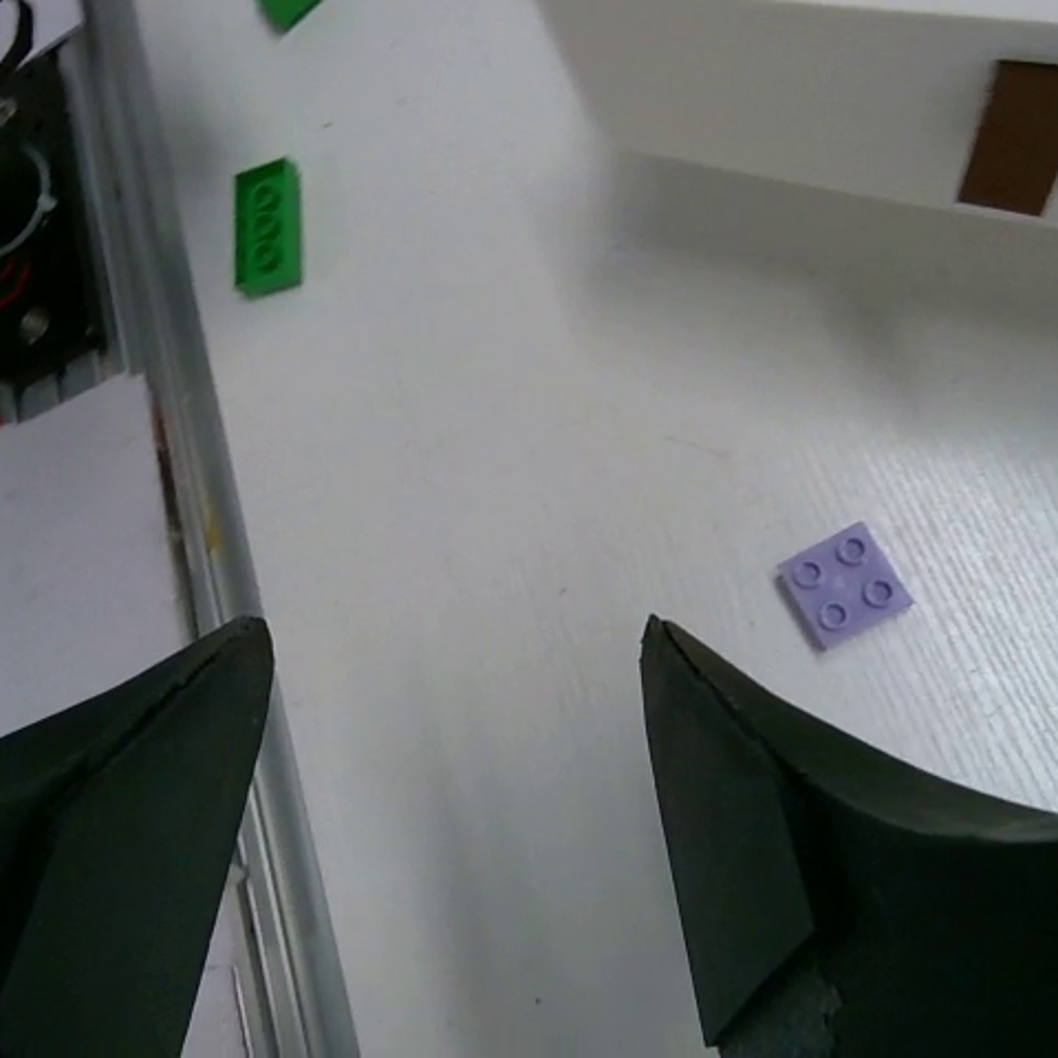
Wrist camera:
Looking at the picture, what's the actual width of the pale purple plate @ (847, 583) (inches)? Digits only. 1.3
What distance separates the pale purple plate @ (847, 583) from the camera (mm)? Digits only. 282
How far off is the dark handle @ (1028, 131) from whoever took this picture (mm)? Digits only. 188
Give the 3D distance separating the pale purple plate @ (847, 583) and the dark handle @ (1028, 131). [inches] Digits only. 5.5
